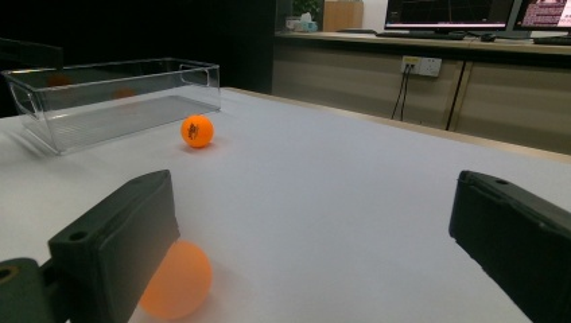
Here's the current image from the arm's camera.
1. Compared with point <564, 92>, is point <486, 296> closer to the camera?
yes
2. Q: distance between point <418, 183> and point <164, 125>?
about 355 millimetres
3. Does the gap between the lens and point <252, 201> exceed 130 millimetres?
yes
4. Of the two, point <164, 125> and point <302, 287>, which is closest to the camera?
point <302, 287>
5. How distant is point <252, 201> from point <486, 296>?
about 181 millimetres
